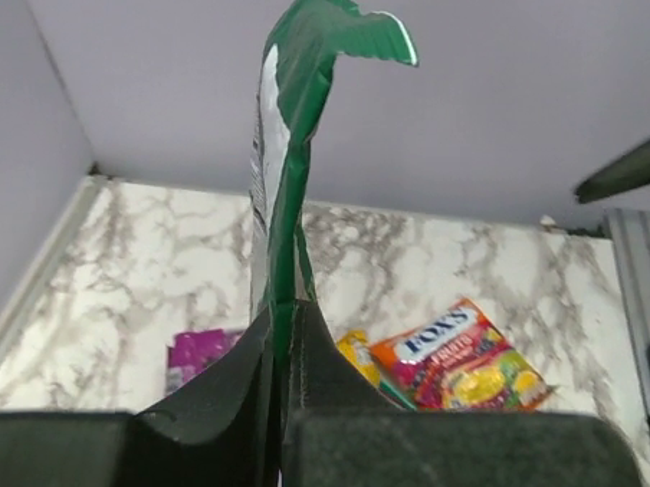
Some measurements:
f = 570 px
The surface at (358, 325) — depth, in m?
approx. 0.660 m
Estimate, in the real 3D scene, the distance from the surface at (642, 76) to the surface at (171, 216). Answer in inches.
approx. 23.4 in
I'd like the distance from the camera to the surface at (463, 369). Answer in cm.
approx. 57.2 cm
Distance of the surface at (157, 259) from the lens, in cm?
approx. 72.3 cm
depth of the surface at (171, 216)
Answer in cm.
approx. 77.2 cm
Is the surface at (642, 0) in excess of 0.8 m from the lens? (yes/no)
no
